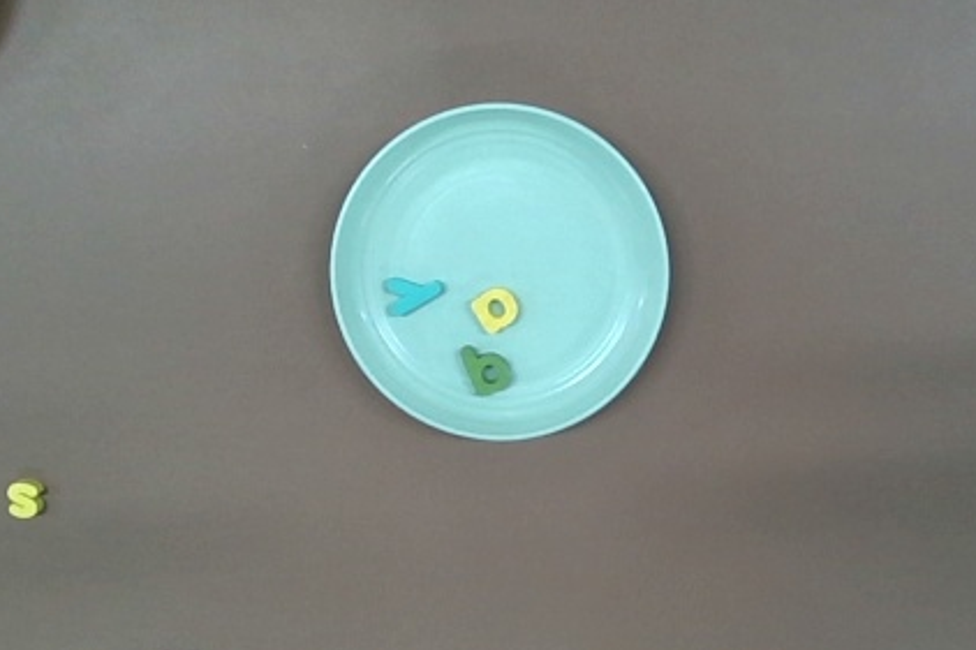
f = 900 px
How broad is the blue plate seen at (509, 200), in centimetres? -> 19.7 centimetres or so.
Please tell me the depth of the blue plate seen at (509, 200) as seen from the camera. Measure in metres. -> That's 0.534 metres.
